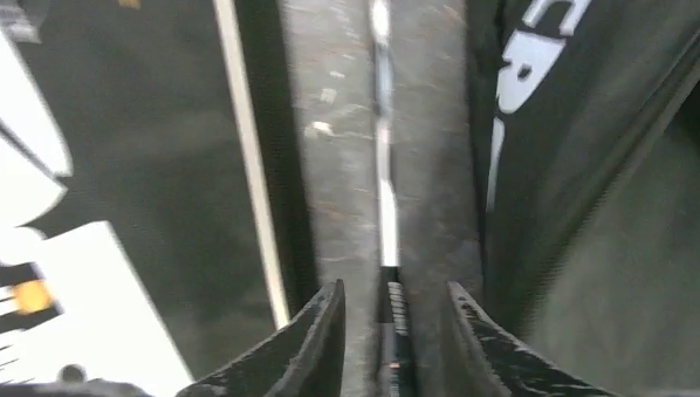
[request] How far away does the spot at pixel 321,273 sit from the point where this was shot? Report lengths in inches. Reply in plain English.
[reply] Depth: 10.1 inches.
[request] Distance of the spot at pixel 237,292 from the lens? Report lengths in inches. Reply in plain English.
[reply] Somewhere near 8.9 inches.
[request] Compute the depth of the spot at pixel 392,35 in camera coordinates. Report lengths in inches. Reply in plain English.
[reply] Estimated at 11.3 inches.
